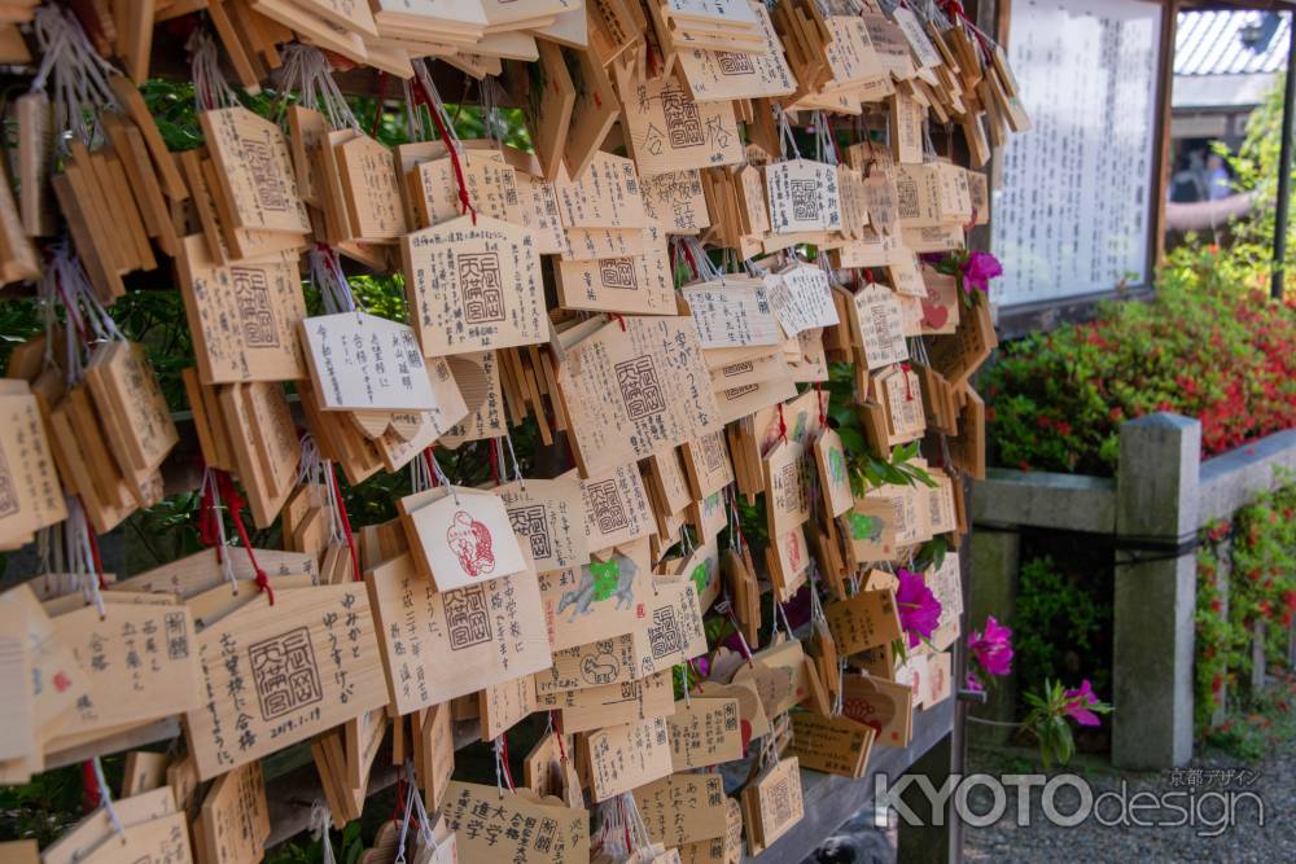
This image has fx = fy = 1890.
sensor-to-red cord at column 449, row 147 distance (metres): 1.29
